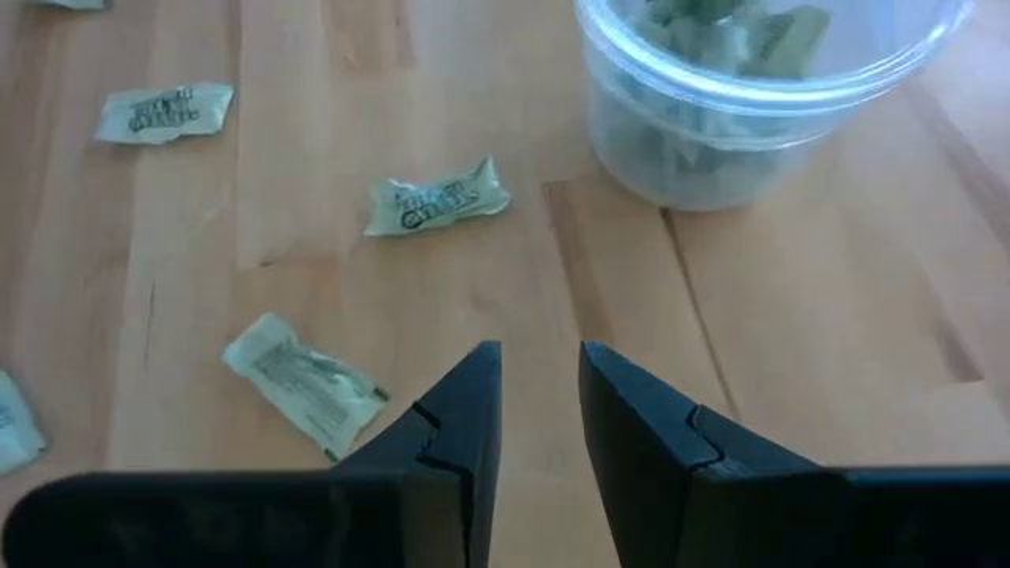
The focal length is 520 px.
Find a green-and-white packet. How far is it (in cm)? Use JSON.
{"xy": [415, 207], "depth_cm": 20.5}
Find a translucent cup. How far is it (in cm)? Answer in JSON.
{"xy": [696, 166], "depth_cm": 16.6}
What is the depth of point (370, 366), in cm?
18.9
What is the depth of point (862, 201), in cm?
20.2
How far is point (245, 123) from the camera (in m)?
0.238
